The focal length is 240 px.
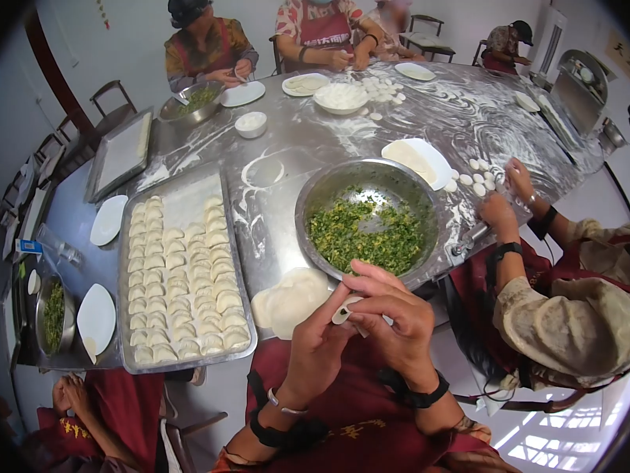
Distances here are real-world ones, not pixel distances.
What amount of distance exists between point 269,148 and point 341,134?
0.216 metres

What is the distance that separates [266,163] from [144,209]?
0.378 meters

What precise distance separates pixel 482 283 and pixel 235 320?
0.586 meters

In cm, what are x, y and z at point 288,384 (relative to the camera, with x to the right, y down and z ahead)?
(-3.0, 16.4, 23.2)

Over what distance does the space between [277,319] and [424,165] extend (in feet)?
1.693

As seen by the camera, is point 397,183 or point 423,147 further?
point 423,147

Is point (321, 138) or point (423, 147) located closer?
point (423, 147)

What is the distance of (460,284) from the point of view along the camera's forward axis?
1.751ft

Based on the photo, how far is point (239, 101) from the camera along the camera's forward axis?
809mm

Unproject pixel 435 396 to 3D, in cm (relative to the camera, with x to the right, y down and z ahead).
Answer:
(15.5, 20.7, 23.3)

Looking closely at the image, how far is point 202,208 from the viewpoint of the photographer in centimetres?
56.1

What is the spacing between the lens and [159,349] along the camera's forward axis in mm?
384

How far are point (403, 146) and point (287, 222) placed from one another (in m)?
0.378

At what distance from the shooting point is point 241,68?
2.626 ft

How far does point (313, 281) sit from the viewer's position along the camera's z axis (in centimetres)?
45.5

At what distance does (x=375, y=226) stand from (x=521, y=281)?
0.328 metres

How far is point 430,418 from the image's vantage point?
232 mm

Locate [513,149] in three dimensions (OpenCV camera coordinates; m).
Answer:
(0.765, -0.331, 0.651)

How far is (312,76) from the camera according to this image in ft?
2.794

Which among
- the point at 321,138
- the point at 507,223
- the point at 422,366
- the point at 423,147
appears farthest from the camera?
the point at 321,138

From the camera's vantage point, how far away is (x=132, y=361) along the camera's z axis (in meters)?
0.366

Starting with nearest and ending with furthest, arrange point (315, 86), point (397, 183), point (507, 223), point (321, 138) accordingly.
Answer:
1. point (507, 223)
2. point (397, 183)
3. point (321, 138)
4. point (315, 86)
